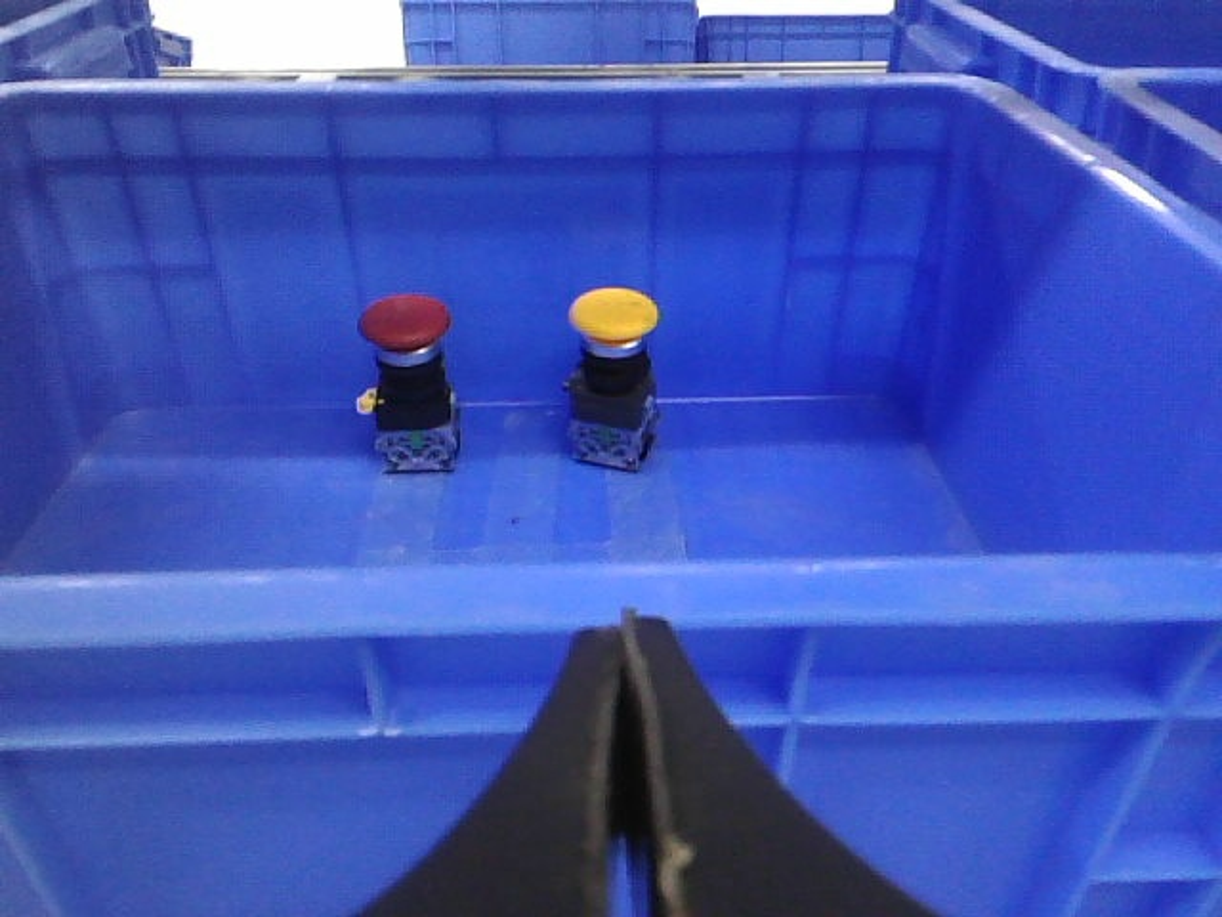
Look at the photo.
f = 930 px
**Question:** Teleop here, how wide is the red button @ column 405, row 321 so I can set the jaws in centimeters? Leave out the unit.
**Answer:** 3.7

